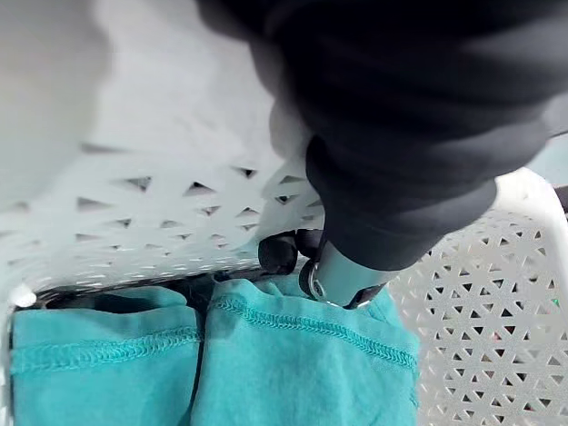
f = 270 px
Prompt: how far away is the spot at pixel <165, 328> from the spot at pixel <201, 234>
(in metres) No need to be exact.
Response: 0.05 m

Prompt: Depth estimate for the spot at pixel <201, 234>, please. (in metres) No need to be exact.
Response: 0.10 m

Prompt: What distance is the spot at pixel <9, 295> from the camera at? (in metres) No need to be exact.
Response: 0.10 m

